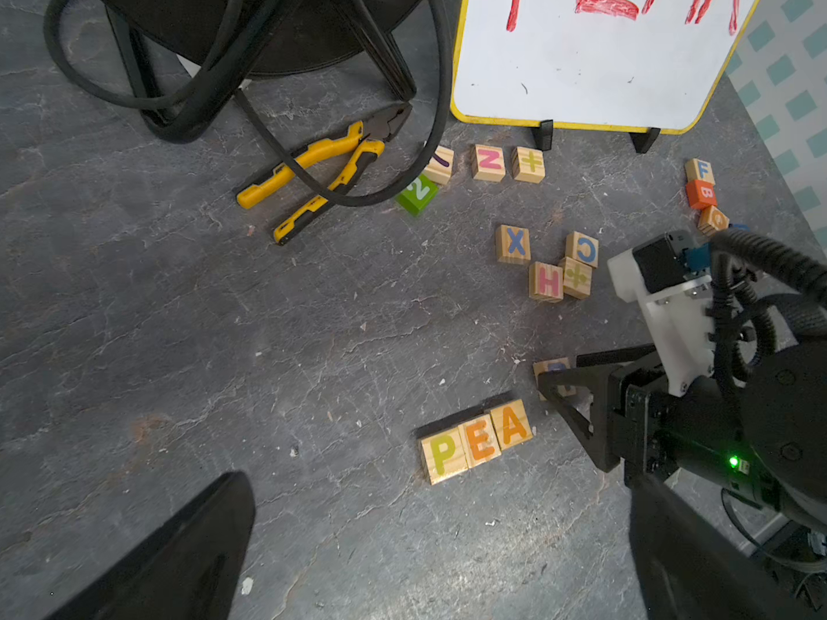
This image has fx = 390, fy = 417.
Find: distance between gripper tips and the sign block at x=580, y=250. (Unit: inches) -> 13.1 inches.
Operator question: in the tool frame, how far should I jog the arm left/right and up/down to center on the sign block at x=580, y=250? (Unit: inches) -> 5.6 inches to the right, 2.5 inches down.
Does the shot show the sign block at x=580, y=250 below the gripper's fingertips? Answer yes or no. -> No.
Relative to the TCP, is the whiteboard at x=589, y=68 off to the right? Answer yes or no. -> Yes.
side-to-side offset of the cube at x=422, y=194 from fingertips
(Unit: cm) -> 1.3 centimetres to the left.
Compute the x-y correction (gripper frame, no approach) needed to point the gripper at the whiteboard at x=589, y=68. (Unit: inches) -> 6.0 inches to the right, 3.4 inches up.
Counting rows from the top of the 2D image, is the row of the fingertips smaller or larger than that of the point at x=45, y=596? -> Smaller.
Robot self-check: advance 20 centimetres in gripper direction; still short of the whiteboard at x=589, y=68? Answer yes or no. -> Yes.
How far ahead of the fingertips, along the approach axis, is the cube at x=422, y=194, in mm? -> 276 millimetres.
